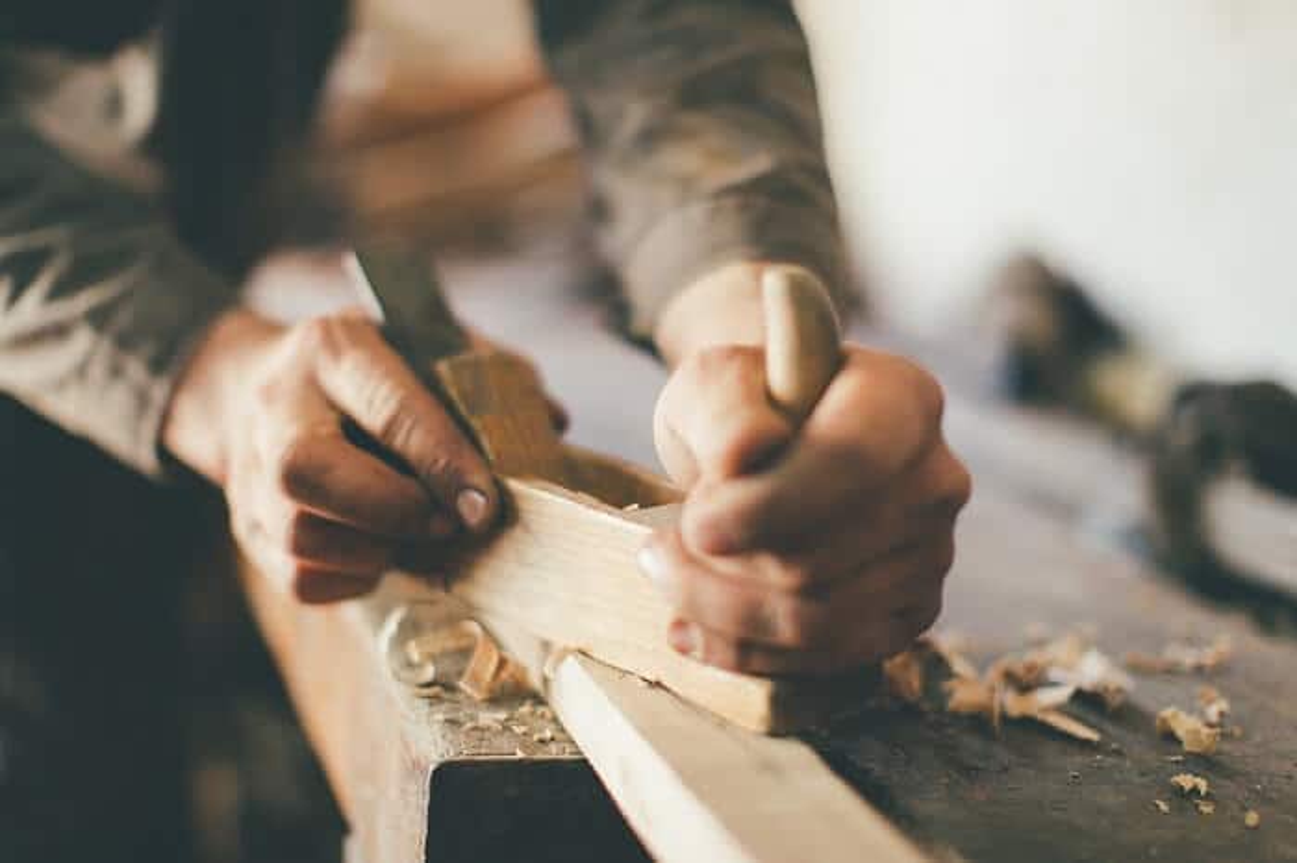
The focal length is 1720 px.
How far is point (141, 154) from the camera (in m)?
0.779
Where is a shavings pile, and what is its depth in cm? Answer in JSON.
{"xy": [1064, 682], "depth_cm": 55.9}
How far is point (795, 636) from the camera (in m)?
0.438
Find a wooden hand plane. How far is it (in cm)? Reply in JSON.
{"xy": [597, 497], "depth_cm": 54.1}
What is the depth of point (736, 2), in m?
0.676
